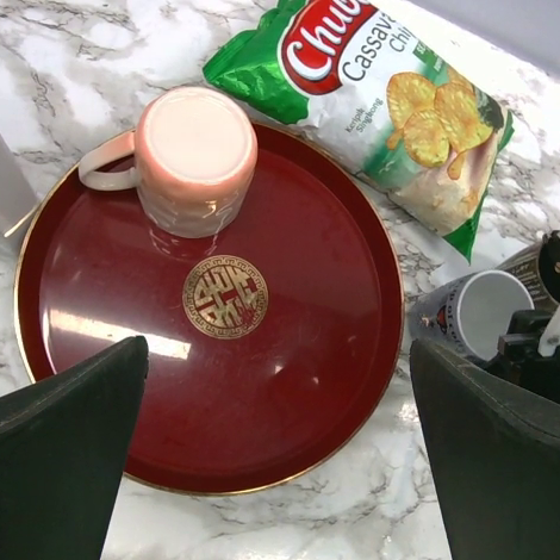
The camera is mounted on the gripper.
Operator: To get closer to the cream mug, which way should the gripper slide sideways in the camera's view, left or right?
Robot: left
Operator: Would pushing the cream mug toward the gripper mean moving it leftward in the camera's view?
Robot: no
